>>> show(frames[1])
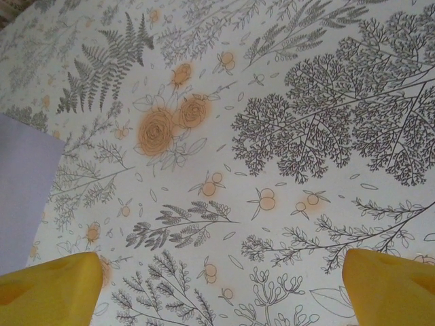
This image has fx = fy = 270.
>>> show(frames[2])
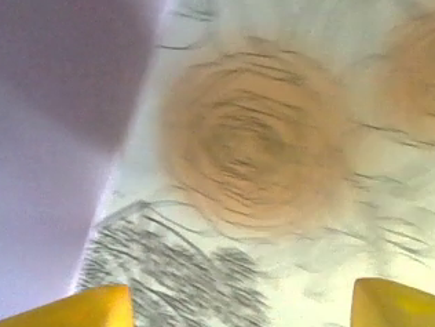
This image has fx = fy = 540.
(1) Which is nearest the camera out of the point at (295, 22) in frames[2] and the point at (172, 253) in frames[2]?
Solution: Going with the point at (295, 22) in frames[2].
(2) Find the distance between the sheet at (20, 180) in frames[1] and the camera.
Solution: Roughly 0.336 m.
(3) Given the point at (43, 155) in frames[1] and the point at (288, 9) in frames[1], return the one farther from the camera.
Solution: The point at (43, 155) in frames[1] is further.
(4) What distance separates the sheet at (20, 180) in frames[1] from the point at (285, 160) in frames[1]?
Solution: Roughly 0.337 m in a straight line.
